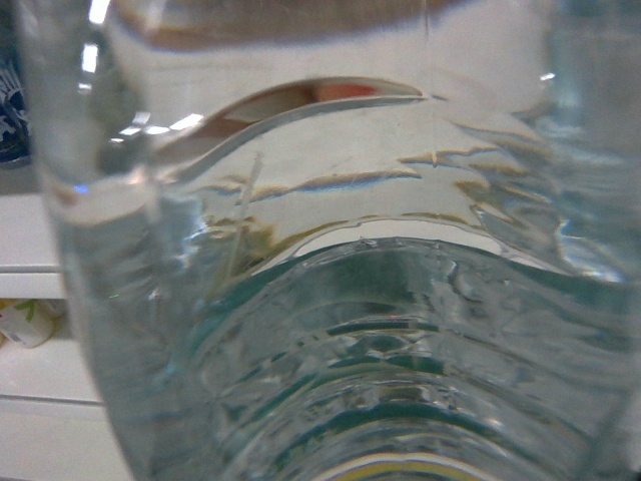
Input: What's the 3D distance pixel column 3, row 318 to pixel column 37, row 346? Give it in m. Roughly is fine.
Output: Just about 0.07 metres.
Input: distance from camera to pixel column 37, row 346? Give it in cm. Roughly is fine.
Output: Estimated at 70 centimetres.
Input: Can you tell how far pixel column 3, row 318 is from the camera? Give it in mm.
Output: Estimated at 661 millimetres.
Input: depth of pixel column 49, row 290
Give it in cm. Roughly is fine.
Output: Roughly 39 centimetres from the viewpoint.
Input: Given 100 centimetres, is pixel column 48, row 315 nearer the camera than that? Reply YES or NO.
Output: YES
